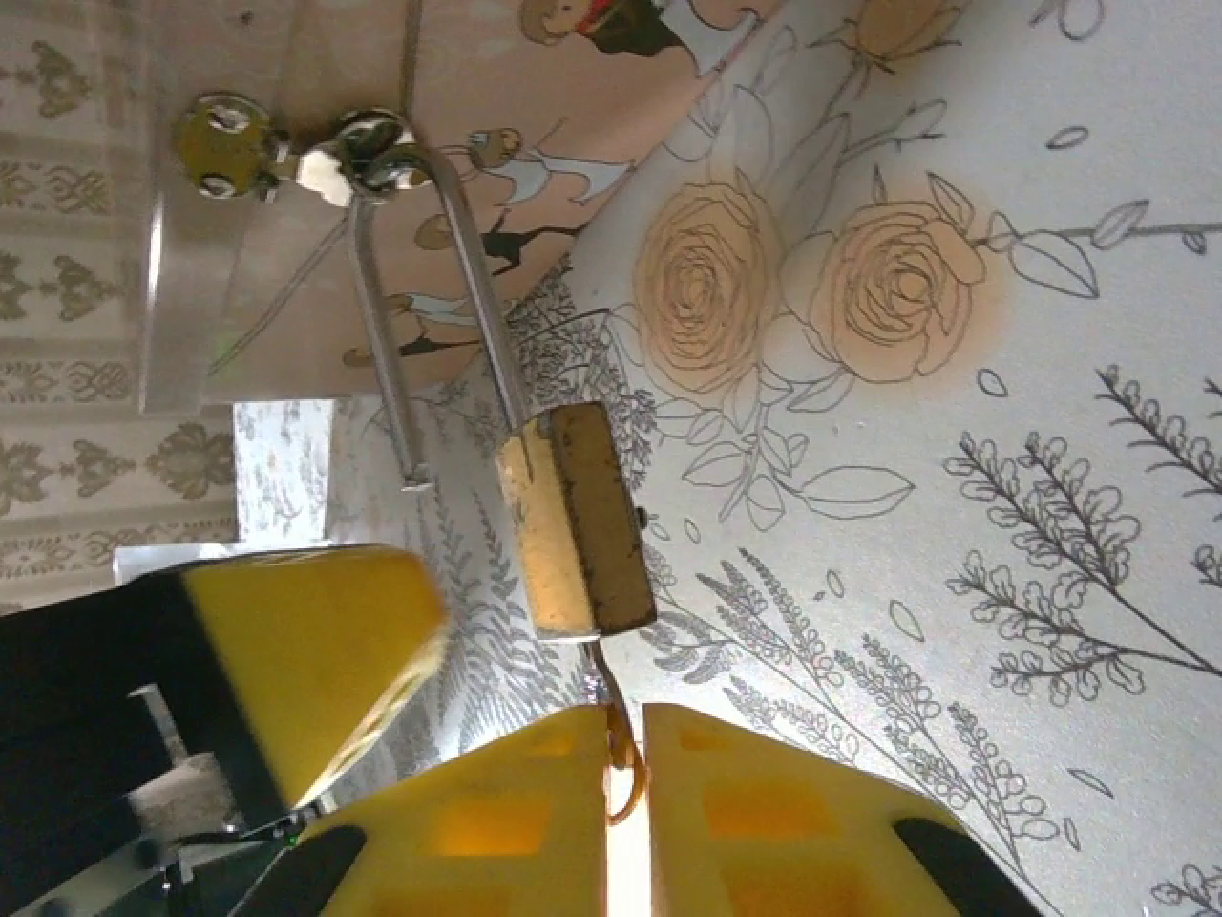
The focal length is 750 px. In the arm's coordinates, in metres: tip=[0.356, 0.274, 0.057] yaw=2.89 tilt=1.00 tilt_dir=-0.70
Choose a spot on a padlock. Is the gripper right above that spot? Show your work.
Padlock: at (573, 516)
Going straight down, the gripper lands at: (850, 666)
Offset right in the picture ≈ 0.002 m
Offset up in the picture ≈ 0.029 m
Picture right, in the arm's axes = (cos(yaw), sin(yaw)) = (cos(2.89), sin(2.89)) = (-0.969, 0.249)
Picture up, in the arm's axes = (-sin(yaw), cos(yaw)) = (-0.249, -0.969)
Move = offset right · picture right + offset up · picture up = 0.002 · (-0.969, 0.249) + 0.029 · (-0.249, -0.969) = (-0.009, -0.028) m
Target = tip + move = (0.356, 0.274) + (-0.009, -0.028) = (0.347, 0.246) m
Distance to move = √((-0.009)² + (-0.028)²) = 0.029 m
Lined up (within 0.02 m)? 0.029 ≥ 0.02, so no
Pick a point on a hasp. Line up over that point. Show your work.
Hasp: at (363, 157)
Going straight down, the gripper lands at: (850, 666)
Offset right in the picture ≈ -0.046 m
Offset up in the picture ≈ 0.082 m
Picture right, in the arm's axes = (cos(yaw), sin(yaw)) = (cos(2.89), sin(2.89)) = (-0.969, 0.249)
Picture up, in the arm's axes = (-sin(yaw), cos(yaw)) = (-0.249, -0.969)
Move = offset right · picture right + offset up · picture up = -0.046 · (-0.969, 0.249) + 0.082 · (-0.249, -0.969) = (0.024, -0.091) m
Target = tip + move = (0.356, 0.274) + (0.024, -0.091) = (0.380, 0.183) m
Distance to move = √(0.024² + (-0.091)²) = 0.094 m
Already lined up (within 0.02 m)? 0.094 ≥ 0.02, so no
